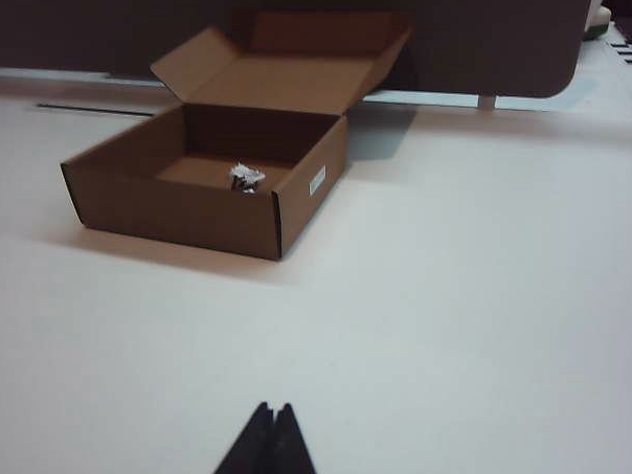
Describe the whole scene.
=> A brown cardboard box with its lid open stands on a white tabletop, holding a small crumpled white and dark wad. A dark panel runs across the back, with a thin dark rod lying at the left and a partly visible pale and green object at the top right. The black tips of a gripper show at the bottom.
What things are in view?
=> An open cardboard box, a crumpled wad, a white table, a dark panel, a thin dark rod and black gripper tips.
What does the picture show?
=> An open brown cardboard box with a small crumpled wad inside sits on a white surface, with dark gripper tips at the bottom edge.
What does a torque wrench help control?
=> How tightly a bolt is turned.
How far away does the wad seen at 246,179 sit from the point where this was shot (cm)? A rough figure will do. Leave out the unit.
=> 47
